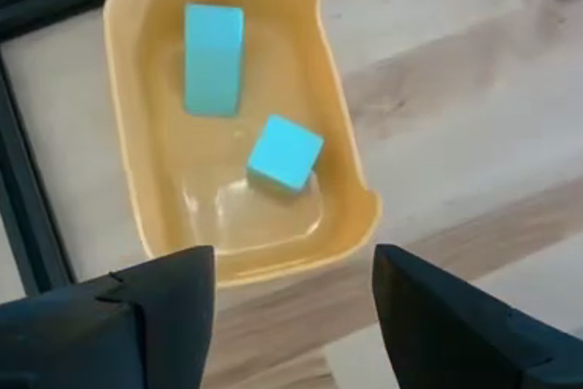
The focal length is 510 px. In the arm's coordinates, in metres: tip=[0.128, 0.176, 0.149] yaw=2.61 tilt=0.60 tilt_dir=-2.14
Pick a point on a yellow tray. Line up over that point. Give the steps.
Yellow tray: pixel (275, 233)
Spot straight below the gripper: (260, 296)
Offset right in the picture: about 0.008 m
Offset up in the picture: about 0.032 m
Picture right, in the arm's axes = (cos(yaw), sin(yaw)) = (cos(2.61), sin(2.61)) = (-0.862, 0.507)
Picture up, in the arm's axes = (-sin(yaw), cos(yaw)) = (-0.507, -0.862)
Move = offset right * picture right + offset up * picture up = 0.008 * (-0.862, 0.507) + 0.032 * (-0.507, -0.862) = (-0.023, -0.024) m
Goal = tip + move = (0.128, 0.176) + (-0.023, -0.024) = (0.105, 0.152) m
Distance to move = sqrt((-0.023)^2 + (-0.024)^2) = 0.033 m
Already lined up (within 0.02 m)? 0.033 >= 0.02, so no
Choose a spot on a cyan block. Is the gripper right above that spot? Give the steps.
Cyan block: pixel (213, 22)
Spot straight below the gripper: (260, 296)
Offset right in the picture: about -0.025 m
Offset up in the picture: about 0.134 m
Picture right, in the arm's axes = (cos(yaw), sin(yaw)) = (cos(2.61), sin(2.61)) = (-0.862, 0.507)
Picture up, in the arm's axes = (-sin(yaw), cos(yaw)) = (-0.507, -0.862)
Move = offset right * picture right + offset up * picture up = -0.025 * (-0.862, 0.507) + 0.134 * (-0.507, -0.862) = (-0.046, -0.128) m
Goal = tip + move = (0.128, 0.176) + (-0.046, -0.128) = (0.082, 0.048) m
Distance to move = sqrt((-0.046)^2 + (-0.128)^2) = 0.136 m
Lined up (within 0.02 m)? 0.136 >= 0.02, so no
